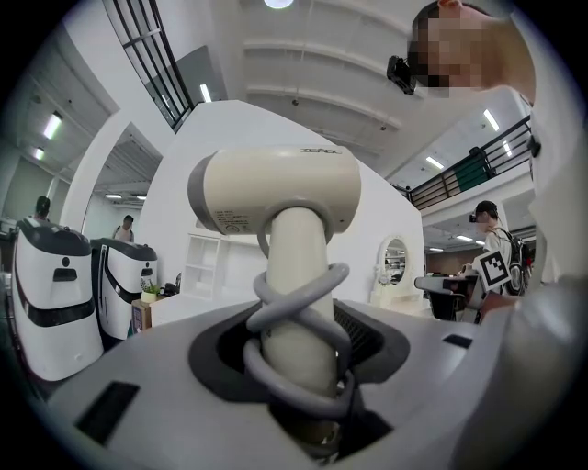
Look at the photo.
Operator: Locate the hair dryer and estimate the distance from the camera (m).
Robot: (x=277, y=198), 0.10 m
Operator: In terms of depth, which comes first from the camera: the spot at (x=369, y=141) or the spot at (x=205, y=244)?
Robot: the spot at (x=205, y=244)
